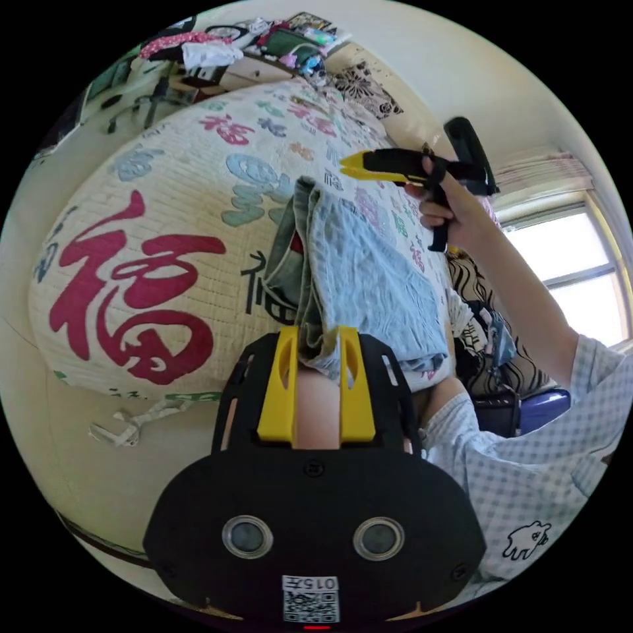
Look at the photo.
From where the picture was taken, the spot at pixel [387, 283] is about 32 centimetres away.
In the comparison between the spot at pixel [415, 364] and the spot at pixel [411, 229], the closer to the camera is the spot at pixel [415, 364].
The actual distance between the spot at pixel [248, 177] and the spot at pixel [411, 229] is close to 75 centimetres.
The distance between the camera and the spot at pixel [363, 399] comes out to 7 centimetres.
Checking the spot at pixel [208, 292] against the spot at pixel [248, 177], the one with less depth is the spot at pixel [208, 292].
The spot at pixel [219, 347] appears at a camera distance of 19 centimetres.
